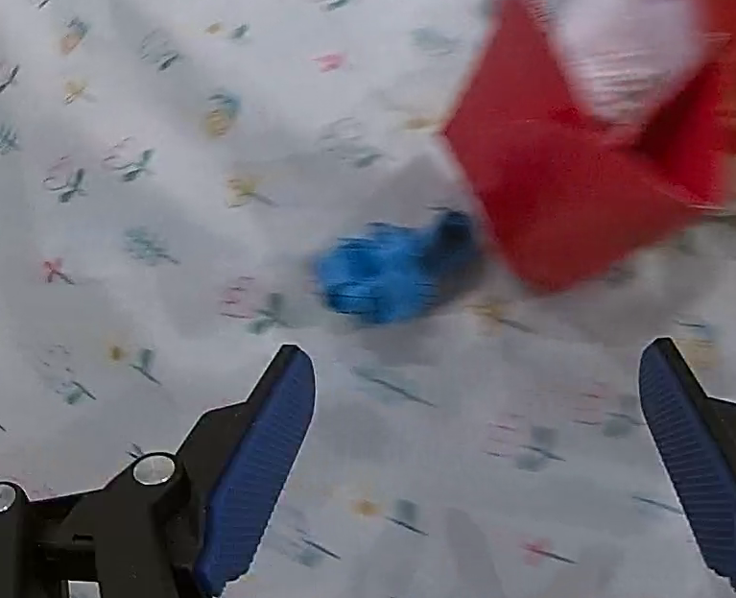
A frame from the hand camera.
The estimated depth of the surface at (701,408) from the camera is 0.087 m.
The distance of the surface at (434,14) from the surface at (488,487) is about 0.182 m.
The z-distance from the camera to the surface at (236,222) is 0.204 m.
The depth of the surface at (434,14) is 0.221 m.
The surface at (6,22) is farther from the camera than the surface at (488,487) by 0.060 m.
Relative to the camera, the surface at (109,57) sits at a depth of 0.226 m.
